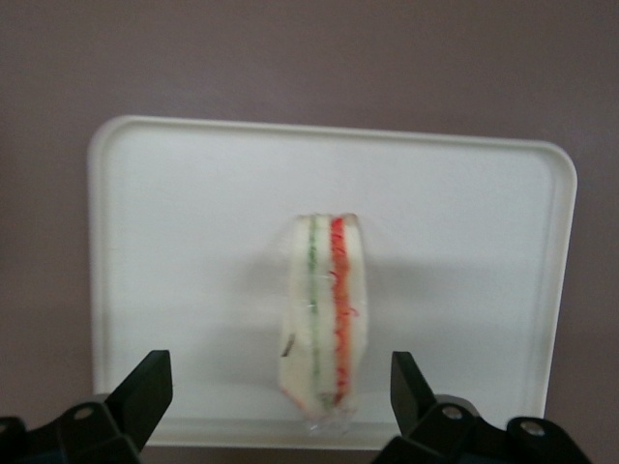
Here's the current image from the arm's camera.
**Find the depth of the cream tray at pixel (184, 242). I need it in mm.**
Approximately 296 mm.

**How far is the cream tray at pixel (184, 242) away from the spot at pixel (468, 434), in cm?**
Best guess: 24.9 cm.

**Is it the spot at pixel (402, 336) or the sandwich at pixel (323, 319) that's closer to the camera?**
The sandwich at pixel (323, 319) is nearer.

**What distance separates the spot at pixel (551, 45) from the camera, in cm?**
Looks like 28.9 cm.

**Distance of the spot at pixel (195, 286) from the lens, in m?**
About 0.301 m from the camera.

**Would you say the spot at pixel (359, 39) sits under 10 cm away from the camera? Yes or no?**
no

